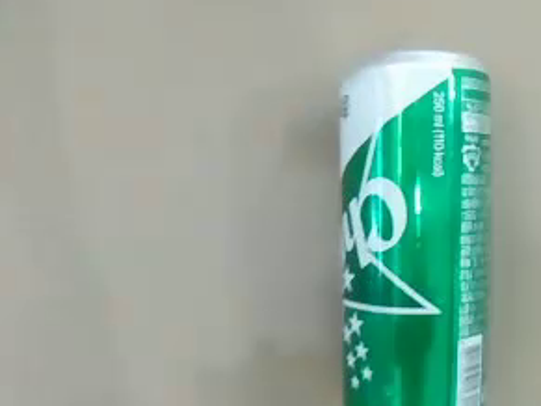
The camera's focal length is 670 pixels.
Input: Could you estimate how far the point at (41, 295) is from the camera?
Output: About 27.3 centimetres from the camera.
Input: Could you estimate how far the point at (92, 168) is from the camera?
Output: About 26.9 centimetres from the camera.
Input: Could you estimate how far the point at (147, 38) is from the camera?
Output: About 26.6 centimetres from the camera.
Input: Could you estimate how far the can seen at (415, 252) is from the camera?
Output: About 20.9 centimetres from the camera.
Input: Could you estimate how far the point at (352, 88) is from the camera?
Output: About 22.1 centimetres from the camera.
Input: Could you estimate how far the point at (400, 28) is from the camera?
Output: About 25.7 centimetres from the camera.
